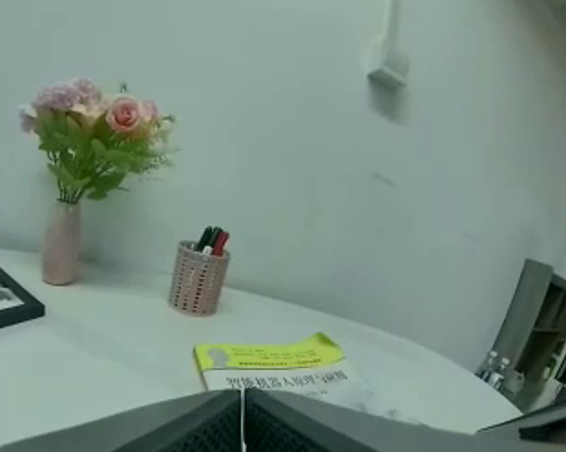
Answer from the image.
> what's the real distance pixel (282, 4) to pixel (70, 139)
Approximately 53.4 centimetres
> what's the real distance pixel (59, 159) to pixel (254, 4)
Approximately 50.7 centimetres
> what's the real distance pixel (402, 285) to pixel (210, 358)
Approximately 66.2 centimetres
> What is the distance between the camera and pixel (59, 159)?
Approximately 32.0 centimetres
> Determine whether pixel (254, 4) is positioned farther from the camera than pixel (70, 139). Yes or no?
Yes
> Give the depth of pixel (210, 358) relative to the camera.
Approximately 26.9 centimetres
> How far is pixel (282, 4) from me, looking through this camera?
Approximately 54.8 centimetres
